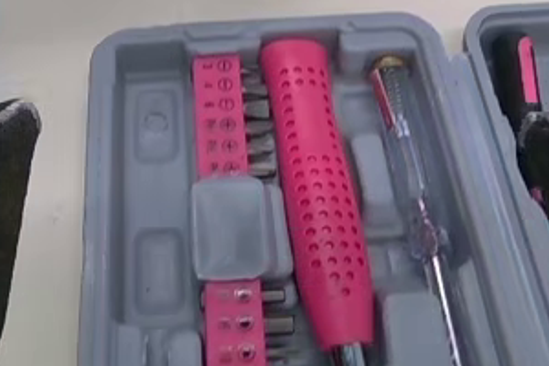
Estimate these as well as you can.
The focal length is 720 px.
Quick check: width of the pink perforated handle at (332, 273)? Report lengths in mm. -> Looks like 21 millimetres.
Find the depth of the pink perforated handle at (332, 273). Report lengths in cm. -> Its depth is about 19.7 centimetres.
